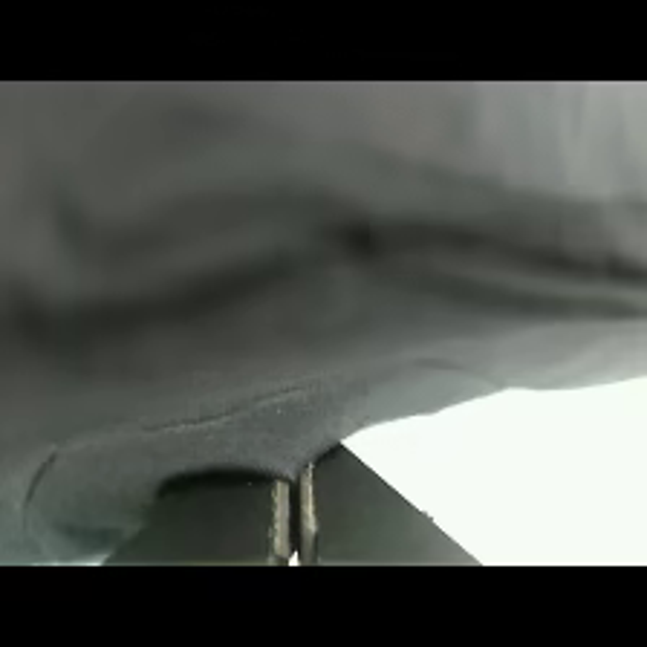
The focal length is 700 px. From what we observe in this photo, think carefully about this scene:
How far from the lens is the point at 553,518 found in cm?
46.3

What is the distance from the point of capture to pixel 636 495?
0.531 m

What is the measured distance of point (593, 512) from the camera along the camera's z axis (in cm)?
49.6
